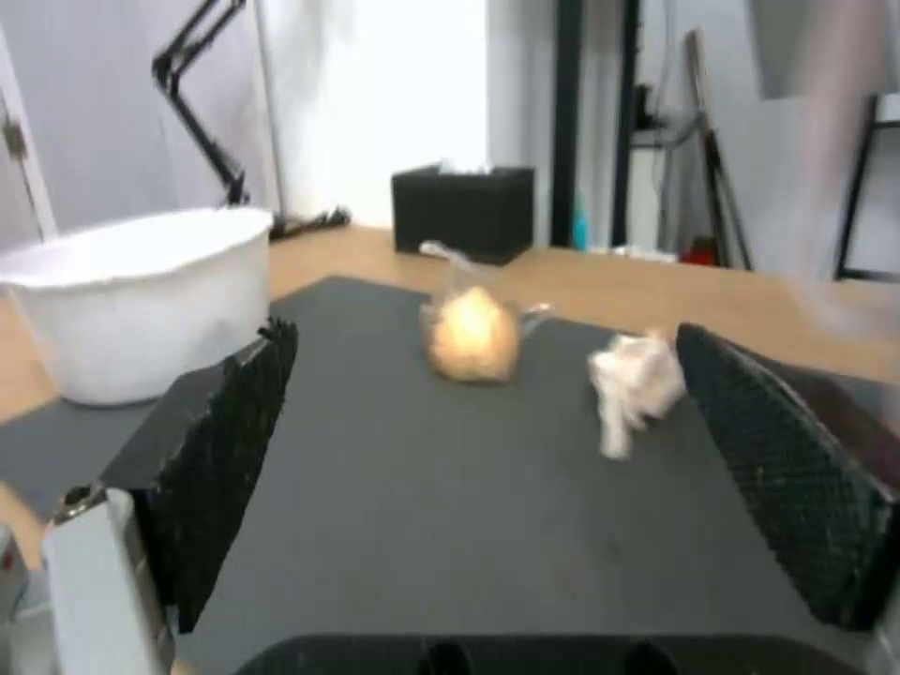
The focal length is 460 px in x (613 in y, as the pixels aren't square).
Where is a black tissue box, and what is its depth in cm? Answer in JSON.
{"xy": [479, 214], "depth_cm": 67.1}
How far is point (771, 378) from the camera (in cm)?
9.2
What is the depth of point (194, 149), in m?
1.134
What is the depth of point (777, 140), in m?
2.392
